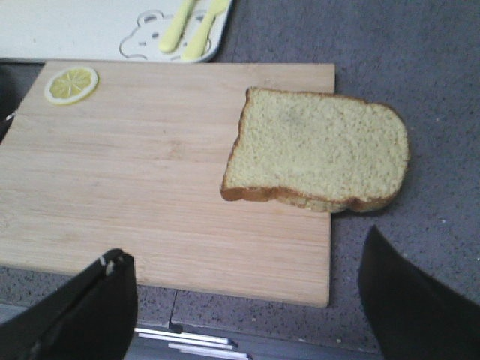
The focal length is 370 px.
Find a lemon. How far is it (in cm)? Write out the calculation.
Pixel: (73, 82)
Opposite edges: (45, 96), (97, 75)
Size in the image = √((97 − 45)² + (96 − 75)²) = 56 px
True size ≈ 5.8 cm
Distance = focal length × true size ÷ size in the image = 370 × 5.8 ÷ 56 = 38.3 cm
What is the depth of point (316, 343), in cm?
25.5
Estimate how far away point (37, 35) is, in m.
0.487
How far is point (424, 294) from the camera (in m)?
0.081
